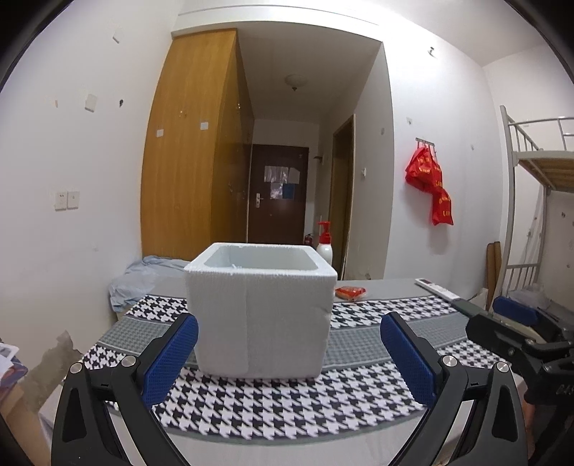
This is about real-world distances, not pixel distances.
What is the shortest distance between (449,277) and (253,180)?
339.7 cm

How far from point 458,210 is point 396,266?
814mm

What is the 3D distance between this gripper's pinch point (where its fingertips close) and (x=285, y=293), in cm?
11.0

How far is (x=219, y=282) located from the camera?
0.744 ft

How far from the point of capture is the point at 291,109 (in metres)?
3.093

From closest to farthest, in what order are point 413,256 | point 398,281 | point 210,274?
point 210,274, point 398,281, point 413,256

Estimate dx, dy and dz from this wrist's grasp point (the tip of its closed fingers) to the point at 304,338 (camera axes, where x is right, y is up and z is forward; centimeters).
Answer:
(1.9, -7.4, 12.7)

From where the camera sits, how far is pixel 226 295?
230mm

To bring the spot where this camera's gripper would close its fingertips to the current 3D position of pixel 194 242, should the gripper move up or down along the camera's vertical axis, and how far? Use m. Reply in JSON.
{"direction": "up", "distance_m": 0.084}

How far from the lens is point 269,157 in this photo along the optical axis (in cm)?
376.0

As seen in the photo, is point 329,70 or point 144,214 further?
point 329,70

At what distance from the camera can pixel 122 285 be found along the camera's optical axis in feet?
3.362

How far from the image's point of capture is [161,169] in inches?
52.35

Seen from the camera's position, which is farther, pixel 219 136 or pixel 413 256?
pixel 413 256

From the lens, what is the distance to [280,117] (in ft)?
11.417

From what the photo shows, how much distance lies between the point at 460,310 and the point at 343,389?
17.15 inches

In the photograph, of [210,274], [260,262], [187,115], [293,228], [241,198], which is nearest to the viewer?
[210,274]

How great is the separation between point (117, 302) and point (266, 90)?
2978 mm

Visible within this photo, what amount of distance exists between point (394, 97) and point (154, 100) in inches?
73.37

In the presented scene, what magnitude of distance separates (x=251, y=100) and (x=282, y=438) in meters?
3.629

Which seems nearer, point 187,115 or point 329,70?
point 187,115

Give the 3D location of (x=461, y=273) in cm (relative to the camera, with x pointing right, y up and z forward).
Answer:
(162.6, -22.2, 160.9)

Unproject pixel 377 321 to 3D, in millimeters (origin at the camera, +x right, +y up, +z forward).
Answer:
(196, -158, 440)

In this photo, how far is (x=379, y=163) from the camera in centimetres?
159.1

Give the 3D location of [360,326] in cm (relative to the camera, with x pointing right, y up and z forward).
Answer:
(14.9, -15.9, 42.4)

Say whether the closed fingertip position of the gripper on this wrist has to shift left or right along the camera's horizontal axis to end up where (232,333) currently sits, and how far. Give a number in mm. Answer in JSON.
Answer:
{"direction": "left", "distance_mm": 66}

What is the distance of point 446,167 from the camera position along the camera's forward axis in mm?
1392
